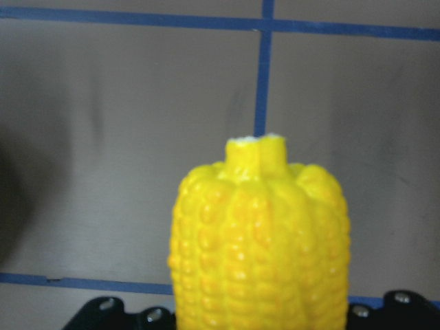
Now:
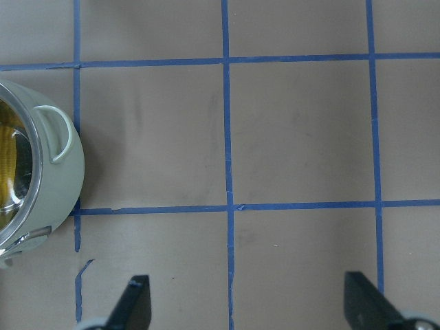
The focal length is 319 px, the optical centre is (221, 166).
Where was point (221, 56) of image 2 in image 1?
[259, 16]
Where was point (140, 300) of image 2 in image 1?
on the gripper
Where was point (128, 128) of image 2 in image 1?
[78, 139]
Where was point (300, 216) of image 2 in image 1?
hidden
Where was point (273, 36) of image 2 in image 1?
out of view
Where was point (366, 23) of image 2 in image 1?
out of view
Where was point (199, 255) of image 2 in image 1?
out of view
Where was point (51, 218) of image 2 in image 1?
out of view
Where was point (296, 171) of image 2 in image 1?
[372, 241]
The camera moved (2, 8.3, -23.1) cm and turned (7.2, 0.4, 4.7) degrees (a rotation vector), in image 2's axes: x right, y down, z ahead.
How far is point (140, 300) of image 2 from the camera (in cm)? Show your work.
In image 1: it moves with the camera, so can't triangulate
Depth ≈ 13.0 cm
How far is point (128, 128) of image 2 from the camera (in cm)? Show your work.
In image 1: (78, 139)
Lens distortion: small
Without the rotation = (78, 139) rotated by (-7.2, -0.4, -4.7) degrees = (75, 191)
Shift in y = 191 - 128 = 63 px
Pixels from centre = 191 - 166 = 25 px
Depth = (focal length · move down - pixels from centre · move ahead) / shift = (319 · 8.3 - 25 · (-23.1)) / 63 = (2647.7 - (-577.5)) / 63 = 3225.2 / 63 = 51.2 cm
